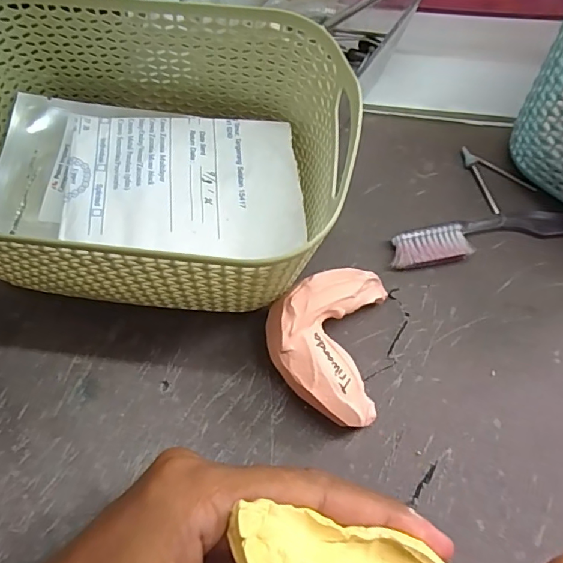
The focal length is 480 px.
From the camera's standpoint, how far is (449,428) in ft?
0.738

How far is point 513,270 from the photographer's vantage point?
0.834ft

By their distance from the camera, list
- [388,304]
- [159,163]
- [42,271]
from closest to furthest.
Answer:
[42,271]
[159,163]
[388,304]

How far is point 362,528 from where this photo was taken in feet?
0.499

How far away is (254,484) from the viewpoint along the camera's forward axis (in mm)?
150

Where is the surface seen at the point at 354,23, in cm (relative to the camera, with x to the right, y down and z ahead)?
(4.3, -15.4, 28.3)

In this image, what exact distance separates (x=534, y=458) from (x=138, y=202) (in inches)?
8.04

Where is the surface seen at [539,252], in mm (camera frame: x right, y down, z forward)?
(130, -16, 259)

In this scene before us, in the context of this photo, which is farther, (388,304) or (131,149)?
(388,304)

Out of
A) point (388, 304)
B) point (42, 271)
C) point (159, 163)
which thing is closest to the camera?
point (42, 271)

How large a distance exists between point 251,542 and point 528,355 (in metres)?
0.166

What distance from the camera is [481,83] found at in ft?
0.969

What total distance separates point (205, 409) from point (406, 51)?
24.5cm

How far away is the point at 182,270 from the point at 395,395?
12.1 centimetres

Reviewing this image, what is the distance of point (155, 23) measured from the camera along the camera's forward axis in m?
0.195

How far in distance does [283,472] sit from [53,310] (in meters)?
0.134

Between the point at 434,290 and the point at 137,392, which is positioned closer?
the point at 137,392

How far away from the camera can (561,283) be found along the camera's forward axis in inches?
10.01

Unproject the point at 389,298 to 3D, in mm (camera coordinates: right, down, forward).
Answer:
(52, 8, 242)

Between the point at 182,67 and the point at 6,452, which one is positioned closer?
the point at 6,452

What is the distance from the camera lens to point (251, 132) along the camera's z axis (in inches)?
9.01

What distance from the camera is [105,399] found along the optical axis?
0.210 meters

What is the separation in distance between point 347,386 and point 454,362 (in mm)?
64
